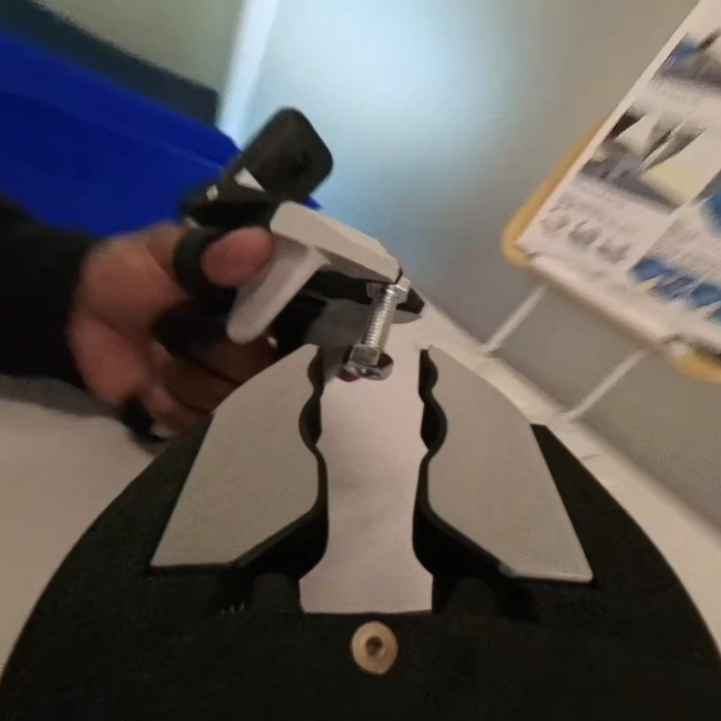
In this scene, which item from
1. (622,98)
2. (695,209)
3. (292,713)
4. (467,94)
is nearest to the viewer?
(292,713)

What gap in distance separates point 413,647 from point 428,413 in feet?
0.186

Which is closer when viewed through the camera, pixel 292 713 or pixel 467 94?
pixel 292 713

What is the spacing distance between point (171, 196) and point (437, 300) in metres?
0.479

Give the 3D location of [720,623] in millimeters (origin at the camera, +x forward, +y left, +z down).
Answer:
(295, -288, 210)

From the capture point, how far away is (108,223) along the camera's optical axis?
363 mm

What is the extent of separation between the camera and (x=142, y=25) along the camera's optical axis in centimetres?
102.4

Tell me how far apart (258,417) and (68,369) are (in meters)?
0.166

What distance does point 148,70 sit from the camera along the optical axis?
38.46 inches

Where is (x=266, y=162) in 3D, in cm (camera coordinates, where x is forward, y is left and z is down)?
(23.7, 5.5, -11.6)

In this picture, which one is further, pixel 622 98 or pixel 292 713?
pixel 622 98

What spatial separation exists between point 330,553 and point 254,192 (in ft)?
0.591

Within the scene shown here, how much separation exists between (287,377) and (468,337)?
580mm

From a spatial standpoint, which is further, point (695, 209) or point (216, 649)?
point (695, 209)

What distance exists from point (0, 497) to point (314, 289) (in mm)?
160

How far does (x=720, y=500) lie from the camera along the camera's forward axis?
1.420 ft

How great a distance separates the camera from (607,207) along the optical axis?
1.544 ft

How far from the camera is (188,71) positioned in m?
1.134

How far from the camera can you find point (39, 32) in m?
0.848

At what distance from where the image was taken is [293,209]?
156mm

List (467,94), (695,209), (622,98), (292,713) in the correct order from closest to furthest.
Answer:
1. (292,713)
2. (695,209)
3. (622,98)
4. (467,94)

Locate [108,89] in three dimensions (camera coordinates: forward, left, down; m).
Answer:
(0.455, 0.280, -0.301)

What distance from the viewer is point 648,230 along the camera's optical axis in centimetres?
43.9
